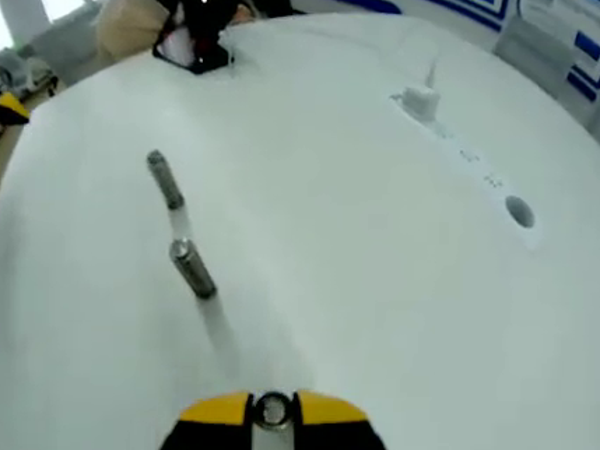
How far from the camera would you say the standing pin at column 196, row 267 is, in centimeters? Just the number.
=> 15.8
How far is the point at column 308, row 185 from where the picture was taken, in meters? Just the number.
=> 0.253
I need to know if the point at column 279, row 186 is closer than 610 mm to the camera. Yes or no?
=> yes
